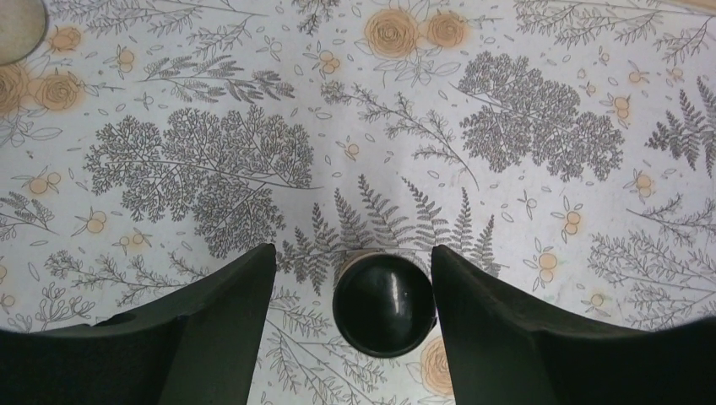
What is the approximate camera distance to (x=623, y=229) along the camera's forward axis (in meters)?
0.256

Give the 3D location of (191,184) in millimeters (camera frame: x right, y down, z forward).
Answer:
(-115, -14, 247)

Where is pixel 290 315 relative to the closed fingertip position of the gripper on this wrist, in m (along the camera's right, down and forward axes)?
(-0.043, 0.053, 0.090)

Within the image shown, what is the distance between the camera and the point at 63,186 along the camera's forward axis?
244mm

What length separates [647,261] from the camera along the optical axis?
0.254 metres

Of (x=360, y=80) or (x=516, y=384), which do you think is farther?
(x=360, y=80)

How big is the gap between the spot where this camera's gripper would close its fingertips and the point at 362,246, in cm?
9.8

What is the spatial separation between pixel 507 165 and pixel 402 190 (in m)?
0.078

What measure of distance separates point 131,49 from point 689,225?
419 millimetres

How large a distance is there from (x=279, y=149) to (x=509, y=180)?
163 mm

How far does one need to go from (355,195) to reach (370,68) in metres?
0.093

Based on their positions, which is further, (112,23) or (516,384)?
(112,23)

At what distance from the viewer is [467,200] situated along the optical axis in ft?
0.832

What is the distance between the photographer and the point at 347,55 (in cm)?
26.3

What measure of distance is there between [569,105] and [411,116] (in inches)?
4.64

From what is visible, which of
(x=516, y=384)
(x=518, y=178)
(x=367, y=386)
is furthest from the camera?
(x=518, y=178)

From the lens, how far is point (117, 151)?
24.8cm

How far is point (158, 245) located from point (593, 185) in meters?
0.305

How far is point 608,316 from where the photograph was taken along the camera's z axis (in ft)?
0.813

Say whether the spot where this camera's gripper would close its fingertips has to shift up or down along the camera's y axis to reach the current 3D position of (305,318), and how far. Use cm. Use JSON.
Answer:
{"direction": "down", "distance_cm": 5.5}

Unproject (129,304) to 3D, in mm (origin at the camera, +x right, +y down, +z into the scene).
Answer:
(-151, 65, 236)

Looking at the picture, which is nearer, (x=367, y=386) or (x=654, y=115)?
(x=367, y=386)

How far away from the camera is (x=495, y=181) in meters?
0.256

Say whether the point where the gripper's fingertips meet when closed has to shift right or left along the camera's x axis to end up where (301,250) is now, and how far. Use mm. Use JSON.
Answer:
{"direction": "left", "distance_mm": 37}

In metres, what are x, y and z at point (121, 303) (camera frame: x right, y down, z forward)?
(-0.156, 0.064, 0.236)

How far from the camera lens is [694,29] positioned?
0.276m

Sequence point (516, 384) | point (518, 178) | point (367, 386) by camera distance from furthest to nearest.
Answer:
1. point (518, 178)
2. point (367, 386)
3. point (516, 384)
